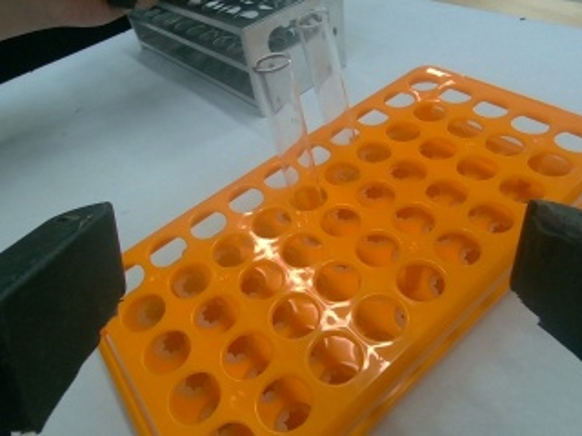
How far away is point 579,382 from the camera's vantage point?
16.4 cm

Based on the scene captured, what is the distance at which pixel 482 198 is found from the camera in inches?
6.86

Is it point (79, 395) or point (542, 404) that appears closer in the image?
point (542, 404)

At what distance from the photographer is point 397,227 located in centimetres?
17.5

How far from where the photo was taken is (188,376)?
0.142 m

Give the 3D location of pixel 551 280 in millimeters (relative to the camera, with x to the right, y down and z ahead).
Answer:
(50, 12, 76)

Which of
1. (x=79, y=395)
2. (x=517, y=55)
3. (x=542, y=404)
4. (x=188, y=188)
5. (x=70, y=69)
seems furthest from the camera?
(x=70, y=69)

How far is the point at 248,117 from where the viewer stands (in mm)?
336

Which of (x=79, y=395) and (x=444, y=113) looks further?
(x=444, y=113)

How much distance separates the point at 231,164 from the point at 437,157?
0.497ft

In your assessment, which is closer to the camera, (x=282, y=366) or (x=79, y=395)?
(x=282, y=366)

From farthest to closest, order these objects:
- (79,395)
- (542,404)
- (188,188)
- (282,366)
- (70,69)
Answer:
1. (70,69)
2. (188,188)
3. (79,395)
4. (542,404)
5. (282,366)

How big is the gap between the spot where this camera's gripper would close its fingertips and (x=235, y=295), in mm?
62

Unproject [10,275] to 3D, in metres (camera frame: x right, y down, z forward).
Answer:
(-0.043, 0.009, 0.060)

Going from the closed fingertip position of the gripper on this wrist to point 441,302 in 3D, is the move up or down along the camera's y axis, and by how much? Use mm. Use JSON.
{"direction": "down", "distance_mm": 24}

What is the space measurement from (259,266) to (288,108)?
2.62 inches

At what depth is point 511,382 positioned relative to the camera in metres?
0.168

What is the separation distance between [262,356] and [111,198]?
203mm

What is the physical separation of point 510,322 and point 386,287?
7.6 centimetres

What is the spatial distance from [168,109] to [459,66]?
0.261 metres

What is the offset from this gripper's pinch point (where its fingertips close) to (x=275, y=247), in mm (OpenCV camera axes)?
(-15, 7, 62)

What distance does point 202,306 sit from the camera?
0.529 feet

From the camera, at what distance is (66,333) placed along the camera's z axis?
6.8cm

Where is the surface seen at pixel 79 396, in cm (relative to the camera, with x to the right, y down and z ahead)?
(-10.5, 8.9, 19.5)

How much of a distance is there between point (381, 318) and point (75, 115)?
1.214ft

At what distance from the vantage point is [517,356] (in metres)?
0.174

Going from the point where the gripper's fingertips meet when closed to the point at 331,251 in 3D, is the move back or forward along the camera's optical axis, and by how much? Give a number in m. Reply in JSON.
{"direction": "forward", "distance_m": 0.056}
